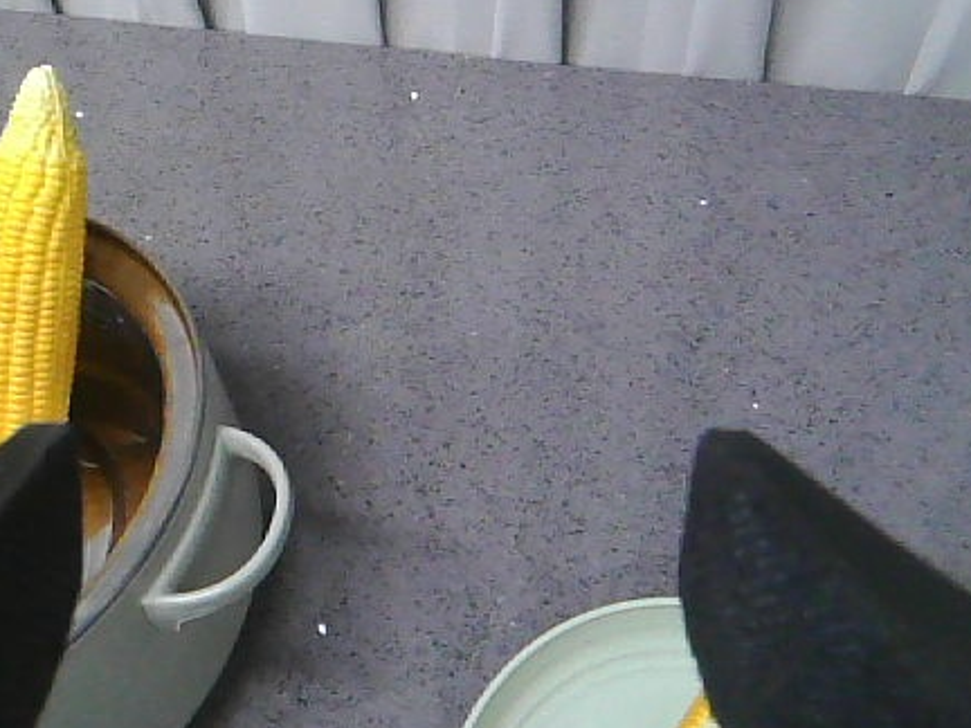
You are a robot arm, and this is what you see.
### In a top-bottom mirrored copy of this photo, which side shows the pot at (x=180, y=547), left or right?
Left.

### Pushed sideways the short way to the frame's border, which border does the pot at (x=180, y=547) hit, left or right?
Left.

